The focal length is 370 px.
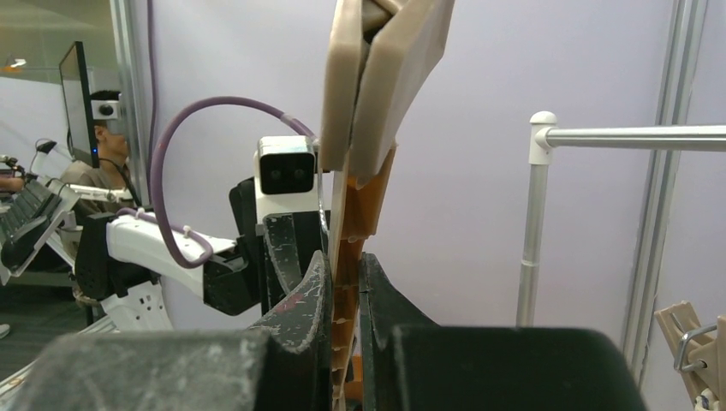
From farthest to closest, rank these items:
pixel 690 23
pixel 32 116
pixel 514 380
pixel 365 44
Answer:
pixel 32 116
pixel 690 23
pixel 365 44
pixel 514 380

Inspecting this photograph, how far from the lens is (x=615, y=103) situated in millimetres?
658

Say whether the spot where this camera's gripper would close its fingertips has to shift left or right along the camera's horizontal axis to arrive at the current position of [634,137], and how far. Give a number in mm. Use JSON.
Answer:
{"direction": "right", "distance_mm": 237}

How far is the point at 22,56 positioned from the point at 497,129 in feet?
12.23

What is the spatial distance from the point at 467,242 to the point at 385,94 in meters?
0.70

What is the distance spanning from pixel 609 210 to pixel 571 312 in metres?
0.22

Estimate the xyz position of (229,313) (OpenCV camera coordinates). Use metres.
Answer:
(-0.142, 0.112, 0.390)

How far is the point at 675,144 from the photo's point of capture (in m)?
0.28

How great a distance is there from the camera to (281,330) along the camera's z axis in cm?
7.4

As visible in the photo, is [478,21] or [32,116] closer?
[478,21]

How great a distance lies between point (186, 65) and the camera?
2.431 feet

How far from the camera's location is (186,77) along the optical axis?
2.448 feet

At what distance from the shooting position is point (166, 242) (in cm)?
39.5

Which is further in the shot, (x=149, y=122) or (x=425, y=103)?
(x=149, y=122)

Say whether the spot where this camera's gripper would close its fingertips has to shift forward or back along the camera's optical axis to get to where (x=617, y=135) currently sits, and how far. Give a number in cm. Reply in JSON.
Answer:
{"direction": "forward", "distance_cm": 18.4}

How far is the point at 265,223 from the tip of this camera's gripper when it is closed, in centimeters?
14.0

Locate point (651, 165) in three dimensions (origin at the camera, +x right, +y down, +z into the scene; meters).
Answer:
(0.529, -0.078, 0.673)

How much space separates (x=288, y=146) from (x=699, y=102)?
28.13 inches

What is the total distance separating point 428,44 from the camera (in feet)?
0.33

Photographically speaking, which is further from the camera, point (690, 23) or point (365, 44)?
point (690, 23)

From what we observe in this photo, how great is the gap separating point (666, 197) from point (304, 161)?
27.56 inches

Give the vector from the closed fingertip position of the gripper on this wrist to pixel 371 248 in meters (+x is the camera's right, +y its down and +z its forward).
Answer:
(0.020, 0.065, 0.628)

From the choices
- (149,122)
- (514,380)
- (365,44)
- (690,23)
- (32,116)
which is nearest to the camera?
(514,380)

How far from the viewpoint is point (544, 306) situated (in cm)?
75.8

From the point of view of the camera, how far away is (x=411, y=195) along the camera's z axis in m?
0.74

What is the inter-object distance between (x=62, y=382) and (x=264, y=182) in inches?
10.52

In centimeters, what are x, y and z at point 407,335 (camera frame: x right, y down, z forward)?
(0.4, 1.2, 3.5)
